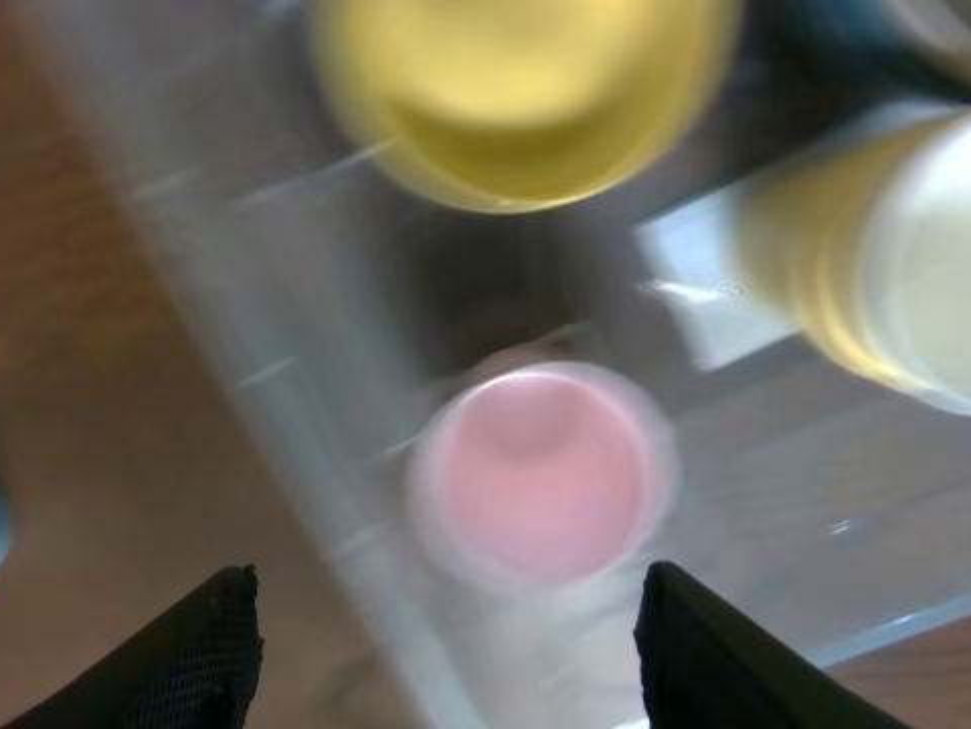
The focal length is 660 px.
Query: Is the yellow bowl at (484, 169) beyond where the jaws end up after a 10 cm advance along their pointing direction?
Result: yes
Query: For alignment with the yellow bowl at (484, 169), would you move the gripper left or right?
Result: right
